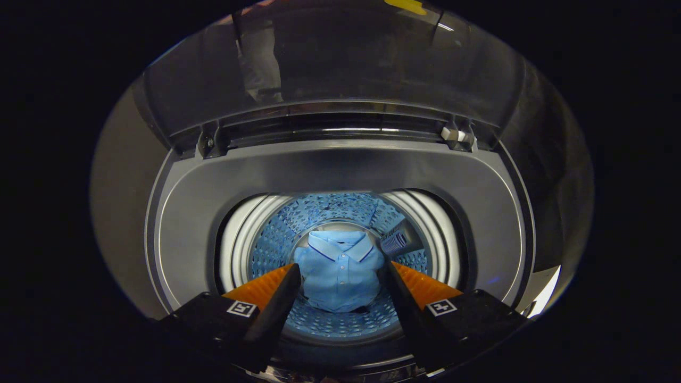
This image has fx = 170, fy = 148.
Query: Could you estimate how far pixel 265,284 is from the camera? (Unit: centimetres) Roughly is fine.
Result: 10 centimetres.
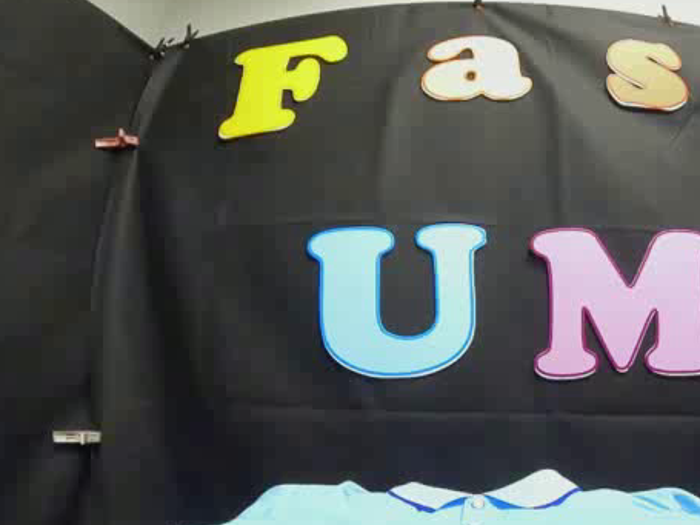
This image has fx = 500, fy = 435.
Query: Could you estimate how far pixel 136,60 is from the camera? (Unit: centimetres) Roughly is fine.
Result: 110 centimetres.
